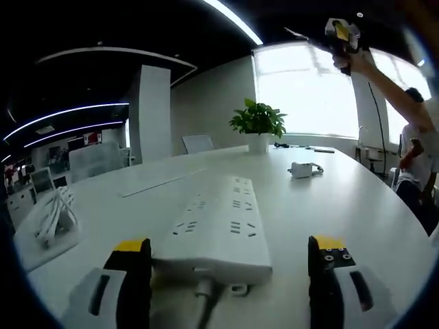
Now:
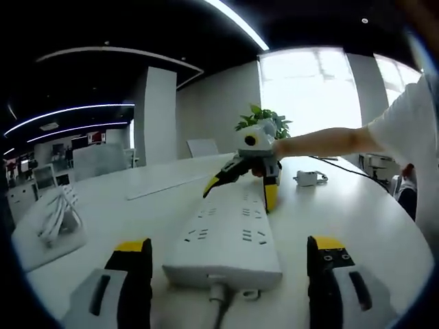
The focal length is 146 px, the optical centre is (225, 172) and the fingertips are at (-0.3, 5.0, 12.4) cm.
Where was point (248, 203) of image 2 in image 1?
[239, 195]
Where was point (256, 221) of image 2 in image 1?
[246, 213]
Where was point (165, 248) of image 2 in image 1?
[154, 242]
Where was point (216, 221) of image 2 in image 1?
[205, 214]
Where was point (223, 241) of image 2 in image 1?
[211, 233]
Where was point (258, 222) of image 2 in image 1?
[248, 214]
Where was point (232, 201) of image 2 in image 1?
[222, 194]
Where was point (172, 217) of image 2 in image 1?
[165, 212]
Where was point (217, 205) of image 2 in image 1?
[207, 198]
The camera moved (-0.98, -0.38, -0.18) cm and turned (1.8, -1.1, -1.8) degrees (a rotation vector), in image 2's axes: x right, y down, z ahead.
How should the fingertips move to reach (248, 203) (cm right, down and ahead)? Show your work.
In image 1: (239, 195)
Lens distortion: small
Corrected for the turn = (239, 195) rotated by (-1.8, 1.1, 1.8) degrees = (241, 200)
Disparity in x = 241 - 248 = -7 px, too small to triangulate
Depth ≈ 19.5 cm
Right of the camera = (x - centre x) · depth / focal length = (248 - 225) · 19.5 / 146 = 3.1 cm
Down from the camera = (y - centre y) · depth / focal length = (203 - 172) · 19.5 / 146 = 4.1 cm
From the fingertips = (right, down, depth) - fingertips = (3.1, 4.1, 19.5) - (-0.3, 5.0, 12.4) = (3.4, -0.9, 7.1) cm
If I closed now, would that point be between the fingertips? no
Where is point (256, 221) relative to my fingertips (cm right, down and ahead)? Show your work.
In image 1: (246, 213)
Lens distortion: small
Corrected for the turn = (246, 213) rotated by (-1.8, 1.1, 1.8) degrees = (248, 219)
Disparity in x = 248 - 256 = -8 px, too small to triangulate
Depth ≈ 14.4 cm
Right of the camera ≈ 3.2 cm
Down from the camera ≈ 5.1 cm
From the fingertips = (right, down, depth) - fingertips = (3.2, 5.1, 14.4) - (-0.3, 5.0, 12.4) = (3.5, 0.1, 2.0) cm
If I closed now, would that point be between the fingertips? no
